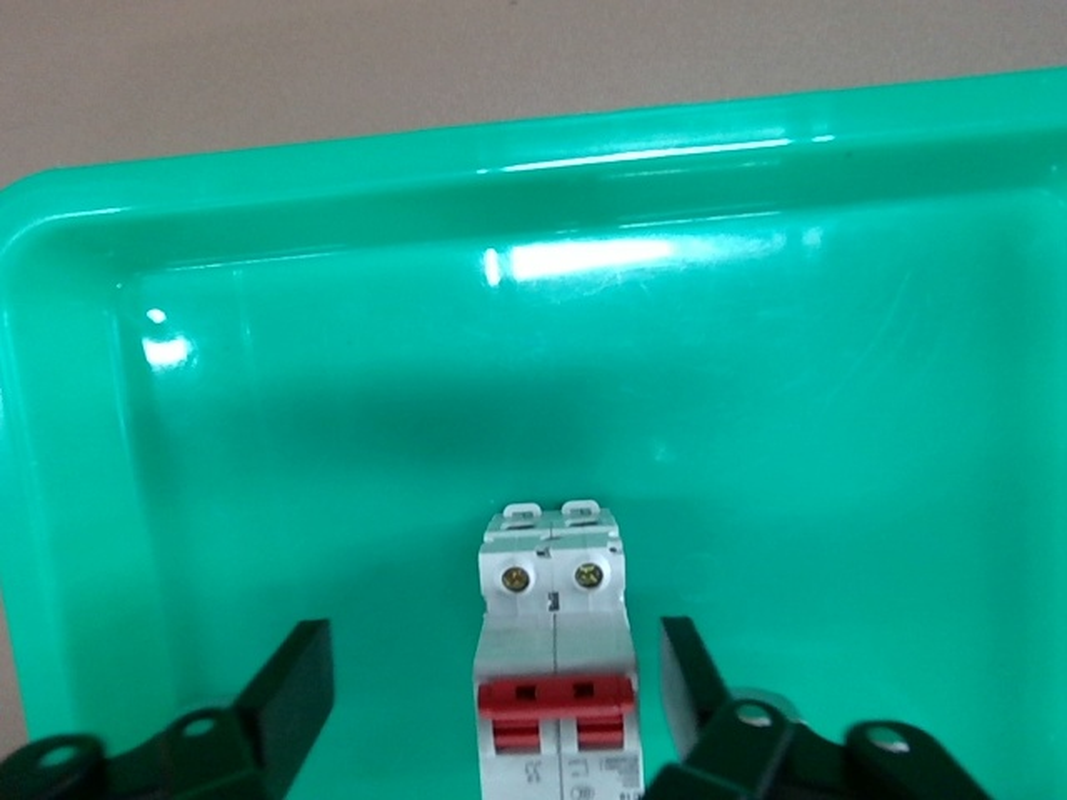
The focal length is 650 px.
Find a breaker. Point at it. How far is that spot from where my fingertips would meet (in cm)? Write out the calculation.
Where the fingertips would meet: at (495, 637), depth ≈ 16.4 cm
Breaker: at (556, 667), depth ≈ 14.0 cm
Ahead = object depth − fingertip depth = 14.0 − 16.4 = -2.4 cm
Right of the fingertips ≈ 1.5 cm
Down from the fingertips ≈ -0.2 cm
Straight-line distance = √(ahead² + right² + down²) = √((-2.4)² + 1.5² + (-0.2)²) = 2.8 cm
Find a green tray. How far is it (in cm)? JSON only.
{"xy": [417, 334], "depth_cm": 19.2}
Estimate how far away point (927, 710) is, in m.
0.203
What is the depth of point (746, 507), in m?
0.197
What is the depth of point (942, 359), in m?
0.190
